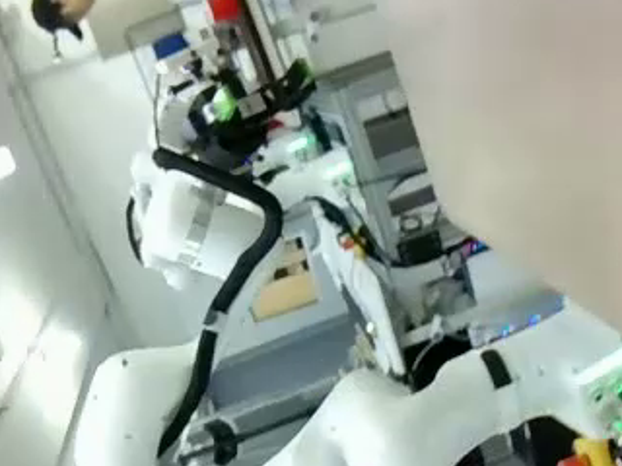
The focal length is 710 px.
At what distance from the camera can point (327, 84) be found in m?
2.385

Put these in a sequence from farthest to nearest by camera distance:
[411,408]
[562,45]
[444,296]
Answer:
[444,296] → [411,408] → [562,45]

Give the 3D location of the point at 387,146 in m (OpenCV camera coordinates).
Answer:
(0.249, -0.282, 2.283)

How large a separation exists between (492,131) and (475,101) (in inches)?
1.58

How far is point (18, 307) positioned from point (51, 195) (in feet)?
5.503

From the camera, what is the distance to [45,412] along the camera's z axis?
11.975 feet

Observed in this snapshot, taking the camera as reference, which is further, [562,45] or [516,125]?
[516,125]

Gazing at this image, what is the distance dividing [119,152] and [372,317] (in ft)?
11.380

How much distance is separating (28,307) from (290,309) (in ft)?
5.716

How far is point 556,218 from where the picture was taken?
0.627 m

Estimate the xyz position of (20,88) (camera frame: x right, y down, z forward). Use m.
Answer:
(-2.240, -1.182, 5.175)

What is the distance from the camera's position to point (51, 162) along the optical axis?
5351 mm

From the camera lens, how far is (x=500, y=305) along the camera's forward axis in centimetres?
241.7

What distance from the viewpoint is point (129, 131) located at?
5.474m

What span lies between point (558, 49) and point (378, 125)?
1.778 metres

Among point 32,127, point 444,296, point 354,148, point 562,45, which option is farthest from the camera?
point 32,127

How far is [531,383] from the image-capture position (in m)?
0.828

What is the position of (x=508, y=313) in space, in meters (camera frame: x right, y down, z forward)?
(0.694, 0.270, 2.416)

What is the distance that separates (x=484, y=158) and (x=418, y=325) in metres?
1.809

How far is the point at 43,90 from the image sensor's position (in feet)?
17.190

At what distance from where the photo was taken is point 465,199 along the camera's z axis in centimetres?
87.6

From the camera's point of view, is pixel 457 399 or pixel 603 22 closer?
pixel 603 22

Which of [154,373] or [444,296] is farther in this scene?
[444,296]
